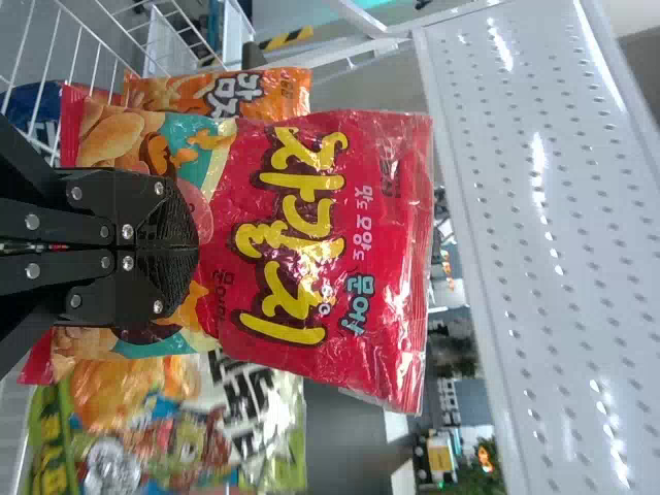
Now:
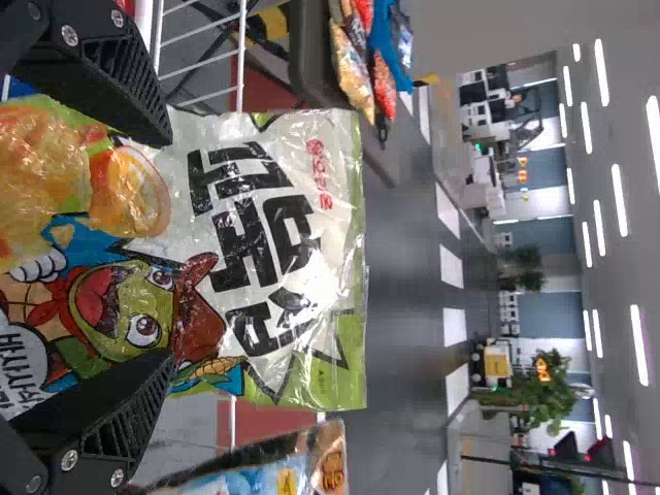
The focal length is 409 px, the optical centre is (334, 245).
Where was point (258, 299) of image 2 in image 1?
[246, 429]
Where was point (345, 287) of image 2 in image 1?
[292, 417]
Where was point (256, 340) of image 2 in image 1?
[245, 452]
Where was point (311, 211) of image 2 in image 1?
[273, 376]
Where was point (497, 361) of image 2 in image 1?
[441, 454]
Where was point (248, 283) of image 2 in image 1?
[240, 420]
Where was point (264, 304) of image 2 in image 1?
[249, 431]
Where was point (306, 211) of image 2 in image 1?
[270, 376]
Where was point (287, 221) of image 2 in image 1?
[260, 383]
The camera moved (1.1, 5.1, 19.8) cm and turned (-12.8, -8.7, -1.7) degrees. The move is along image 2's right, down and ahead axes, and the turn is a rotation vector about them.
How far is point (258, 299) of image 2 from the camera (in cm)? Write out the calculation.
Match in image 1: (246, 429)
Lens distortion: small
With the camera's turn undone = (246, 429) rotated by (12.8, 8.7, 1.7) degrees = (310, 323)
Shift in x = 310 - 258 = 52 px
Pixels from centre = 310 - 334 = -24 px
Depth = (focal length × move right - pixels from centre × move ahead) / shift = (409 × 1.1 - (-24) × 19.8) / 52 = (449.9 - (-475.2)) / 52 = 925.1 / 52 = 17.8 cm
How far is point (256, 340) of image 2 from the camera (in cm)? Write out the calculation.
Match in image 1: (245, 452)
Lens distortion: small
With the camera's turn undone = (245, 452) rotated by (12.8, 8.7, 1.7) degrees = (309, 343)
Shift in x = 309 - 256 = 53 px
Pixels from centre = 309 - 334 = -25 px
Depth = (focal length × move right - pixels from centre × move ahead) / shift = (409 × 1.1 - (-25) × 19.8) / 53 = (449.9 - (-495)) / 53 = 944.9 / 53 = 17.8 cm
